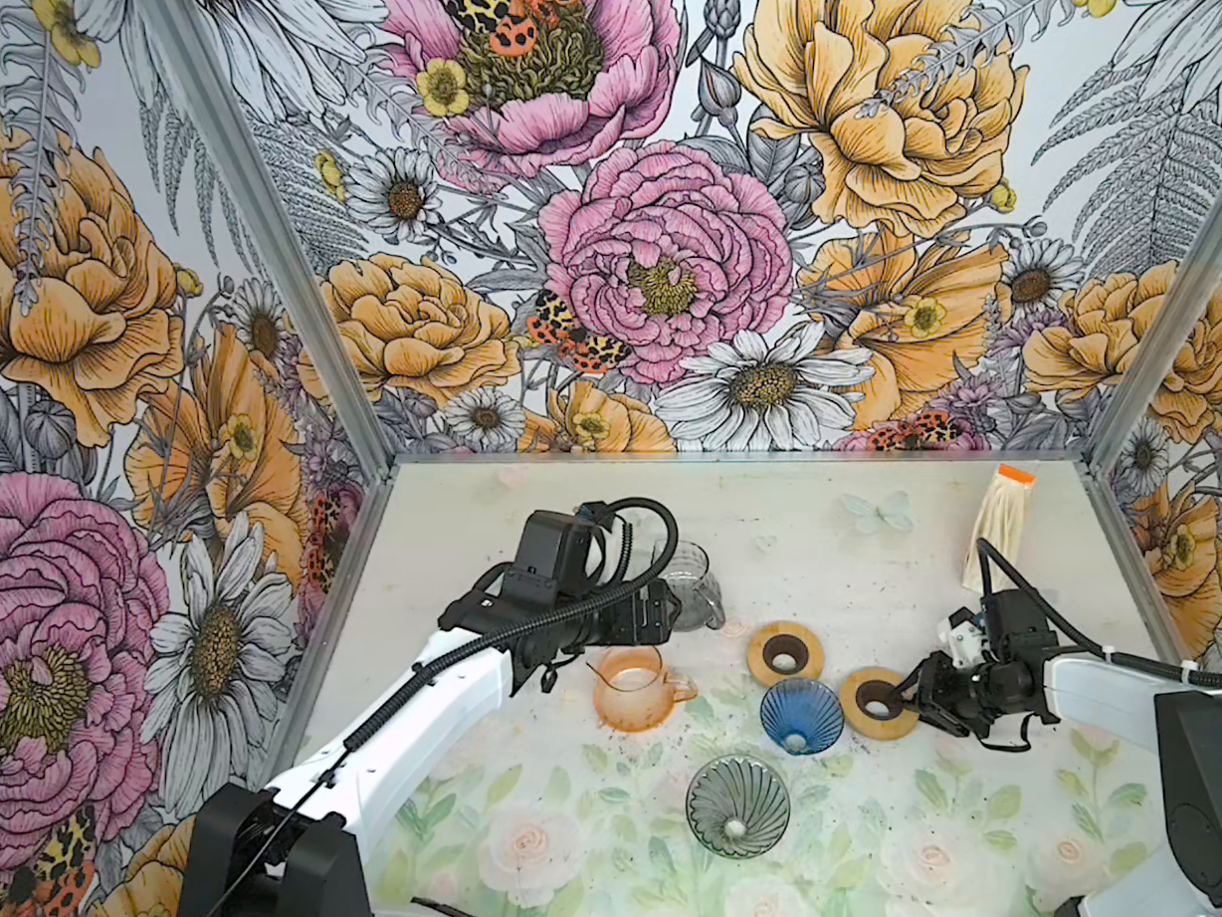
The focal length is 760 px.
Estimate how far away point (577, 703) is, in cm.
96.5
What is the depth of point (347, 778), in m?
0.459
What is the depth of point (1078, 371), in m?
1.159
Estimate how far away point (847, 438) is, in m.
1.269
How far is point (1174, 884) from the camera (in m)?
0.544
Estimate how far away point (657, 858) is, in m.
0.840
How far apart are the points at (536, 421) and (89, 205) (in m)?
0.619
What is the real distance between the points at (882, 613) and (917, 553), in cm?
12.7
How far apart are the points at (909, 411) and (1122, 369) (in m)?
0.321
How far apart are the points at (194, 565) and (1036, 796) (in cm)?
98.9
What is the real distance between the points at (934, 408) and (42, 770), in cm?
115.6
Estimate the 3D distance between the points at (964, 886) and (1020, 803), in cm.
12.1
